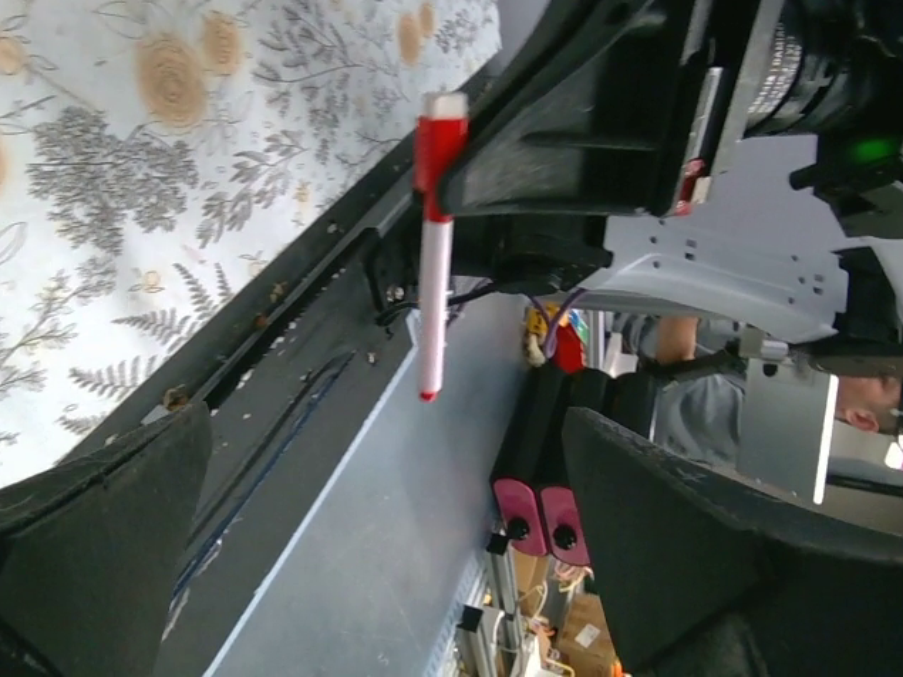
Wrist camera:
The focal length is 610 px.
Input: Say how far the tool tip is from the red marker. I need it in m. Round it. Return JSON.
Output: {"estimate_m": 0.10}
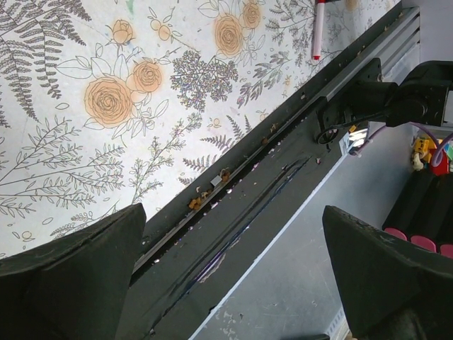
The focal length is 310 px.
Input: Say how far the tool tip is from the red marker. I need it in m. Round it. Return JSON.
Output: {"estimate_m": 0.37}
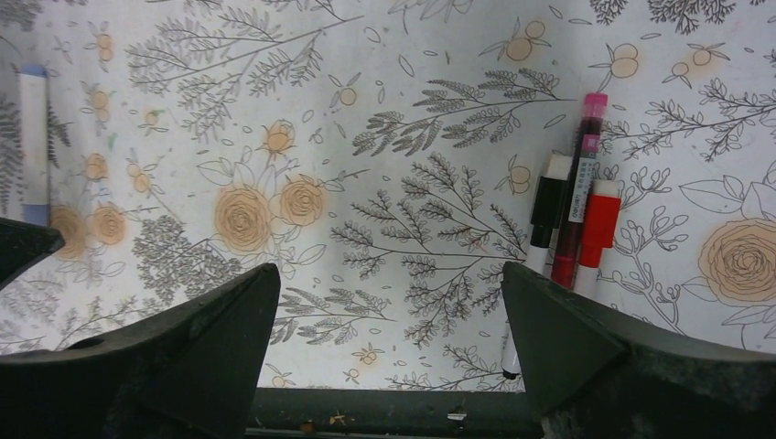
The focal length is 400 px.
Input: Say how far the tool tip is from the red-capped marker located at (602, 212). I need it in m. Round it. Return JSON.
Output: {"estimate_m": 0.10}
